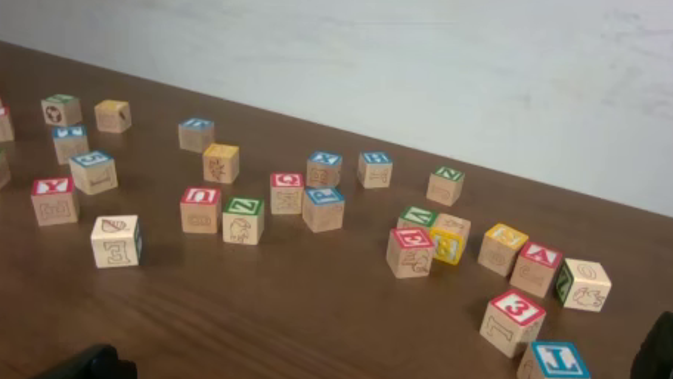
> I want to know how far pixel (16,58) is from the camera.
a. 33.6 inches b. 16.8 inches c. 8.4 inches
a. 33.6 inches
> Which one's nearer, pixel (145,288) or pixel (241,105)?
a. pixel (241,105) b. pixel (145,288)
b. pixel (145,288)
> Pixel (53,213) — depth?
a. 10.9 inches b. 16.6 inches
b. 16.6 inches
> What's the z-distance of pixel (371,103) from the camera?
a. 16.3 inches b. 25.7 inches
b. 25.7 inches
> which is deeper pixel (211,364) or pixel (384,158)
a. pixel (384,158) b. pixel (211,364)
a. pixel (384,158)
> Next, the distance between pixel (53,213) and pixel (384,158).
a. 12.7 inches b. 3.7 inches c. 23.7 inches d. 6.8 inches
a. 12.7 inches
